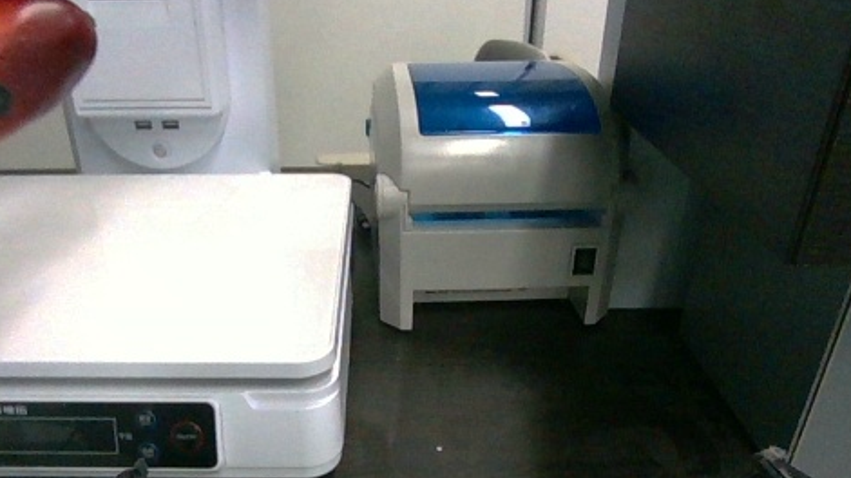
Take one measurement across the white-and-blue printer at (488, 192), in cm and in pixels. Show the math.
Real size ≈ 16.3 cm
Edge pixels: (375, 196), (614, 189)
Size in the image = √((614 - 375)² + (196 - 189)²) = 239 px
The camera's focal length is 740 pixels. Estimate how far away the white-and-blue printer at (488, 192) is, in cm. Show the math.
Distance from the camera = focal length · real size / size in the image = 740 · 16.3 / 239 = 50.5 cm
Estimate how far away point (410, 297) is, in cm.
54.2
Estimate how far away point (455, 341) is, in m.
0.546
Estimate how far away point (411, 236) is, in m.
0.510
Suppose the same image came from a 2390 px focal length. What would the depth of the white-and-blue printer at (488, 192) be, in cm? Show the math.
Distance from the camera = focal length · real size / size in the image = 2390 · 16.3 / 239 = 163.0 cm
